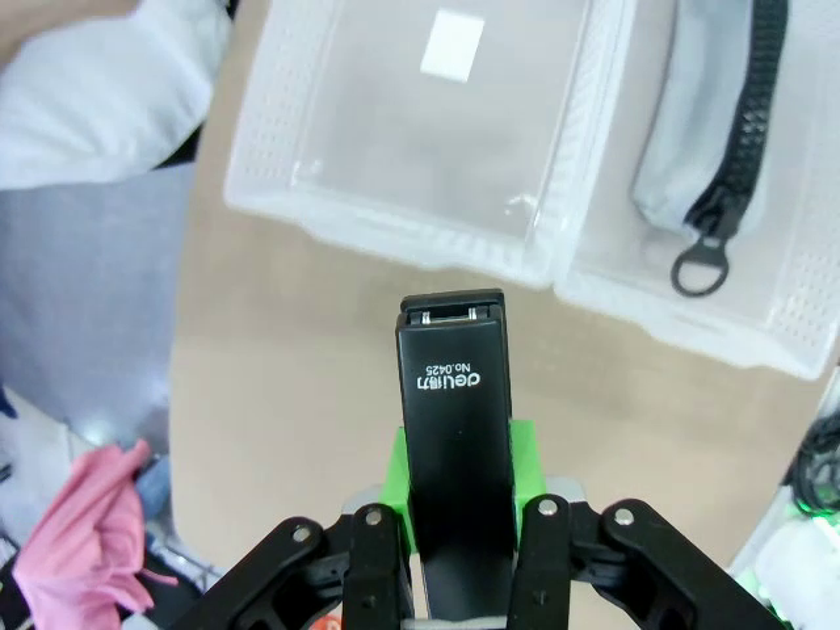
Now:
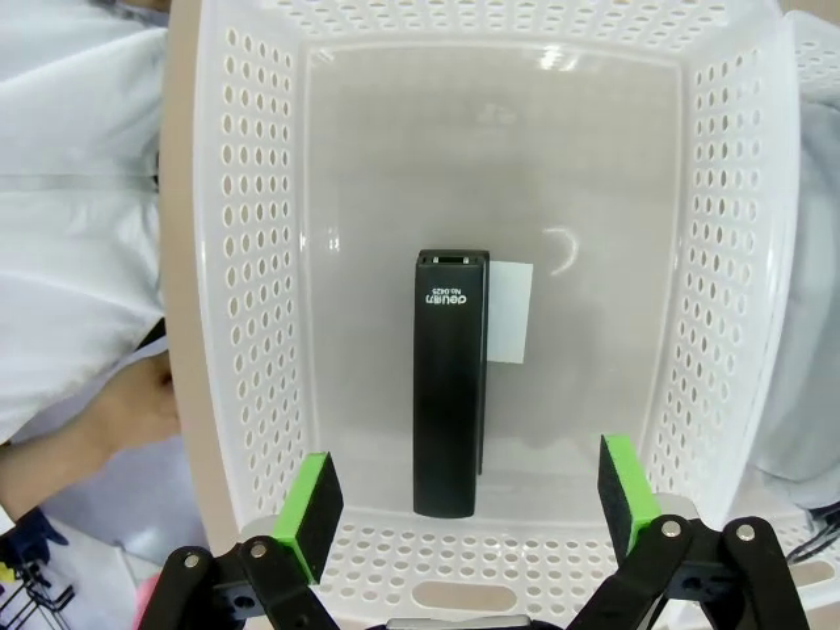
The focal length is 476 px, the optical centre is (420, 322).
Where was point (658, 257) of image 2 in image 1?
[568, 36]
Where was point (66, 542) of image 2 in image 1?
[15, 415]
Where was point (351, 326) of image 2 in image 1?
[357, 46]
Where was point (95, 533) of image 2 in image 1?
[45, 407]
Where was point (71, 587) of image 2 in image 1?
[9, 466]
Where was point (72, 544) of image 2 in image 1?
[21, 417]
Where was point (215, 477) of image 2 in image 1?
[217, 163]
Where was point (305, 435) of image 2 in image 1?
[302, 113]
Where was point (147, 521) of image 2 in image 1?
[100, 400]
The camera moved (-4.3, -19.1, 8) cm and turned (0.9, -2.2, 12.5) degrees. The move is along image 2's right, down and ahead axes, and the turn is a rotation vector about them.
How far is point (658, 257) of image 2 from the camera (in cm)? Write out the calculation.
Match in image 1: (568, 36)
Lens distortion: too large to triangulate
Depth ~ 21.0 cm
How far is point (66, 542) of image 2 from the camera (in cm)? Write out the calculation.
Match in image 1: (15, 415)
Lens distortion: too large to triangulate
Depth ~ 178.4 cm
